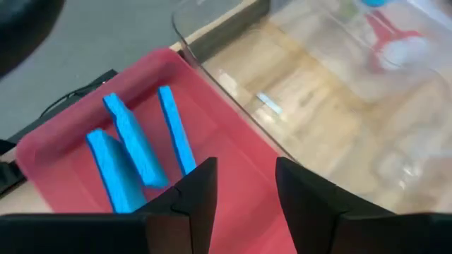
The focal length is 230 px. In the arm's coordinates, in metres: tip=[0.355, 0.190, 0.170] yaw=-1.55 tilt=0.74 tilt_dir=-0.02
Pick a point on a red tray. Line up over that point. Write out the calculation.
Red tray: pixel (233, 177)
Where the gripper would land: (231, 201)
Error right in the image ≈ 0.003 m
Error up in the image ≈ 0.029 m
Image right, in the arm's axes = (cos(yaw), sin(yaw)) = (cos(-1.55), sin(-1.55)) = (0.021, -1.000)
Image up, in the arm's axes = (-sin(yaw), cos(yaw)) = (1.000, 0.021)
Move = error right × image right + error up × image up = 0.003 × (0.021, -1.000) + 0.029 × (1.000, 0.021) = (0.029, -0.002) m
Target = tip + move = (0.355, 0.190) + (0.029, -0.002) = (0.384, 0.188) m
Length of the move = √(0.029² + (-0.002)²) = 0.029 m
Already lined up (within 0.02 m)? 0.029 ≥ 0.02, so no
